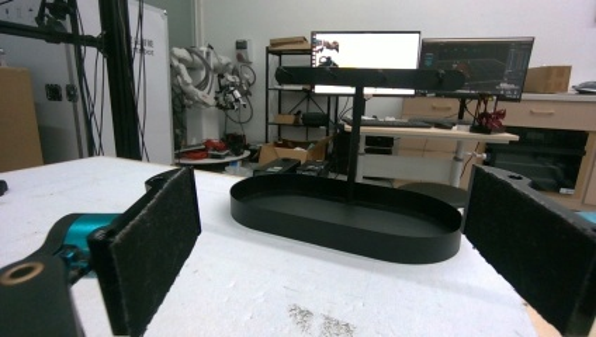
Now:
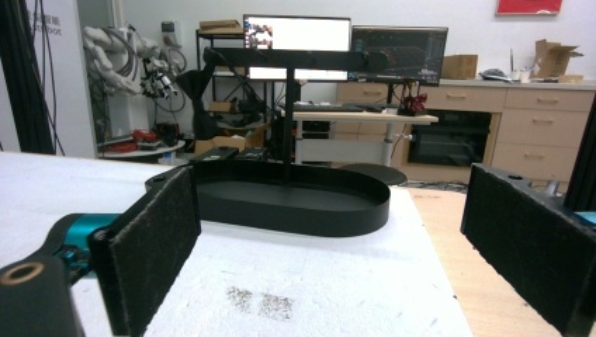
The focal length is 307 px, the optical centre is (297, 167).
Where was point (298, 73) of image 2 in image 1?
[366, 90]
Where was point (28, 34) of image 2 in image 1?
[129, 56]
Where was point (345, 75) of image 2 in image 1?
[412, 89]
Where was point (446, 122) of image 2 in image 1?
[528, 141]
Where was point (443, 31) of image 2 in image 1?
[528, 41]
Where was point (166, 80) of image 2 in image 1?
[237, 94]
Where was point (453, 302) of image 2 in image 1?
out of view
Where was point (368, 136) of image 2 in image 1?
[436, 154]
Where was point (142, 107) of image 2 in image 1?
[214, 118]
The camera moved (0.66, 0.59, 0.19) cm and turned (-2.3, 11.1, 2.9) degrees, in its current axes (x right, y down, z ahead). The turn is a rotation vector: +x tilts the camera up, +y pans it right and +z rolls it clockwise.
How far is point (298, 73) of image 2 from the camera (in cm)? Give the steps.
Same point in image 1: (366, 90)
Lens distortion: small
Without the rotation = (366, 90) rotated by (2.3, -11.1, -2.9) degrees = (302, 77)
Parallax in x = 302 - 298 = 4 px, too small to triangulate
Depth by eye ~ 180.0 cm
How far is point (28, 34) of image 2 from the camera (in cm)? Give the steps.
Same point in image 1: (129, 56)
Lens distortion: small
Without the rotation = (129, 56) rotated by (2.3, -11.1, -2.9) degrees = (30, 36)
Parallax in x = 30 - 28 = 2 px, too small to triangulate
Depth by eye ~ 116.2 cm
